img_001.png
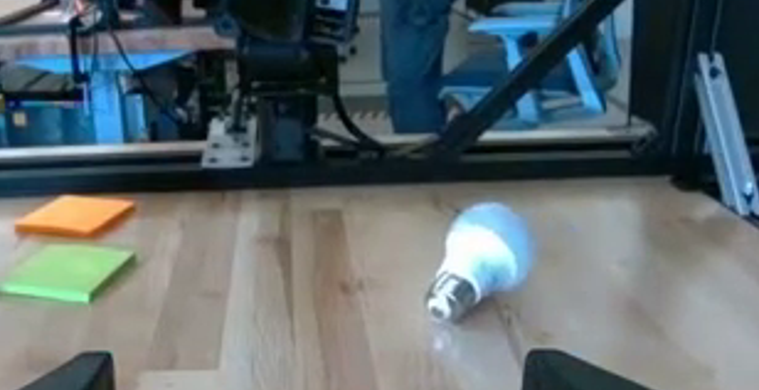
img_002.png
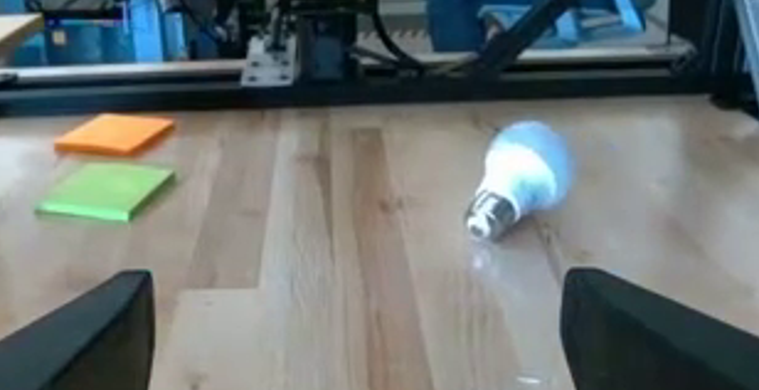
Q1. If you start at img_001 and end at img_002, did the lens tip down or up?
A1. Down

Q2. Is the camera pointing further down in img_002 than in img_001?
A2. Yes

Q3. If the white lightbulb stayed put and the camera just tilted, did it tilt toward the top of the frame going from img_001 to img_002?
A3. No

